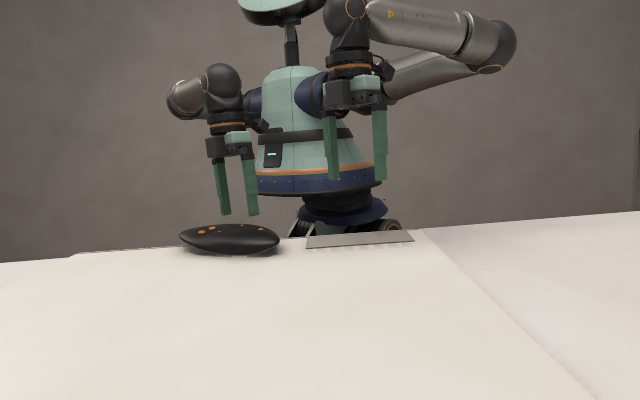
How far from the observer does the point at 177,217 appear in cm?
354.5

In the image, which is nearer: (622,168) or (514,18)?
(514,18)

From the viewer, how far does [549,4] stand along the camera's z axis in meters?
3.348

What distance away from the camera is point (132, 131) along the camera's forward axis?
3.415 meters

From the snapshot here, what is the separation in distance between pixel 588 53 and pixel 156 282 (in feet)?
13.667

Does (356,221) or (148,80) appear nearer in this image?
(356,221)

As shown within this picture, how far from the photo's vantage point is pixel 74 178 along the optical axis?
11.364 feet

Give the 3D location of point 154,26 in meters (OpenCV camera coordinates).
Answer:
(-1.419, -1.487, 3.285)

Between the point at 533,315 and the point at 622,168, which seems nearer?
the point at 533,315

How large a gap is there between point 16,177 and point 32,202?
0.839 feet

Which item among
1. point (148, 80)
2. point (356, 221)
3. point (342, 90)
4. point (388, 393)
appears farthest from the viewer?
point (148, 80)

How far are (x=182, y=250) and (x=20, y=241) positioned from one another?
3851 millimetres

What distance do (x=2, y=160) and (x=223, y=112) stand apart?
12.607 feet

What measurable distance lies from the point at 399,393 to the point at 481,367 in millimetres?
66

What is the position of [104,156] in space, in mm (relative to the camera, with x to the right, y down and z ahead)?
(-1935, -391, 3441)

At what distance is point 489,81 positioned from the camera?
135.25 inches

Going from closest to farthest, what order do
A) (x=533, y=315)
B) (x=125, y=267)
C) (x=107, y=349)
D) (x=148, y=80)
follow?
1. (x=107, y=349)
2. (x=533, y=315)
3. (x=125, y=267)
4. (x=148, y=80)

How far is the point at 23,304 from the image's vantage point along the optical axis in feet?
1.511

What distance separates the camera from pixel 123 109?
3.383m

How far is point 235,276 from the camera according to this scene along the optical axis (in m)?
0.501

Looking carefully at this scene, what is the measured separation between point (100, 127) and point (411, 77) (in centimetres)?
341.9

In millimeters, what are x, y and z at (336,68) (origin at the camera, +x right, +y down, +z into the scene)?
(23, -186, 543)

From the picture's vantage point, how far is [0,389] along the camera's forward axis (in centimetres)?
29.0
